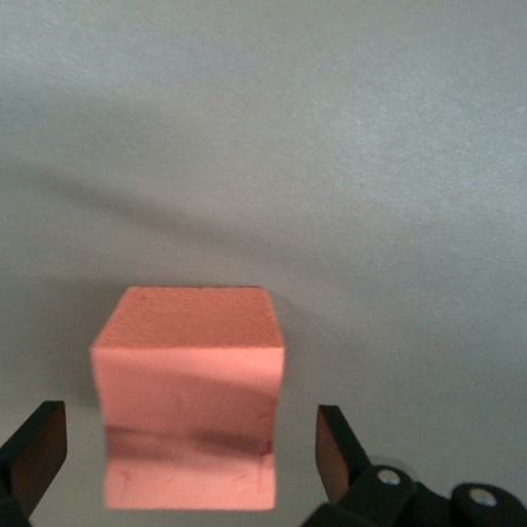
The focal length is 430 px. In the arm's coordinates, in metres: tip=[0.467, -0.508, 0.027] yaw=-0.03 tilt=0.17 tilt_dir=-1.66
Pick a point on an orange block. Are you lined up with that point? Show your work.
Orange block: pixel (187, 357)
Where the gripper would land: (191, 429)
Offset right in the picture ~ 0.003 m
Offset up in the picture ~ 0.047 m
Picture right, in the arm's axes = (cos(yaw), sin(yaw)) = (cos(-0.03), sin(-0.03)) = (1.000, -0.030)
Picture up, in the arm's axes = (-sin(yaw), cos(yaw)) = (0.030, 1.000)
Move = offset right * picture right + offset up * picture up = 0.003 * (1.000, -0.030) + 0.047 * (0.030, 1.000) = (0.004, 0.047) m
New position = tip + move = (0.467, -0.508) + (0.004, 0.047) = (0.471, -0.461) m
Distance to move = sqrt(0.004**2 + 0.047**2) = 0.047 m
Lined up (within 0.02 m)? 0.047 >= 0.02, so no
